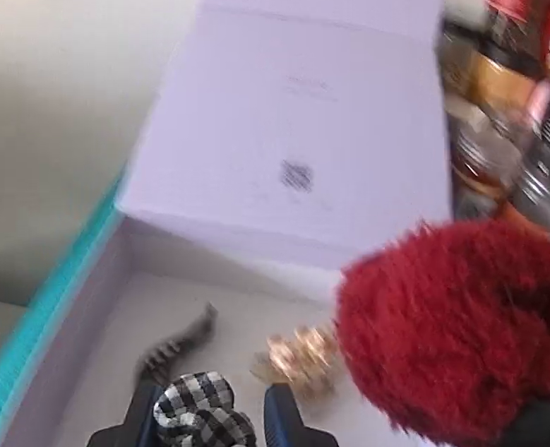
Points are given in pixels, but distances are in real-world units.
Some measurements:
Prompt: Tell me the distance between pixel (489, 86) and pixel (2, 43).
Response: Around 56.5 cm

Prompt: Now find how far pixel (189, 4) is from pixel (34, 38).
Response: Around 19.4 cm

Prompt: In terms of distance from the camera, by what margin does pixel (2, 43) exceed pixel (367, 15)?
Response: Around 5.9 cm

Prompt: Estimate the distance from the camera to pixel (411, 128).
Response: Around 32.7 cm

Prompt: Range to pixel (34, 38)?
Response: Around 43.4 cm

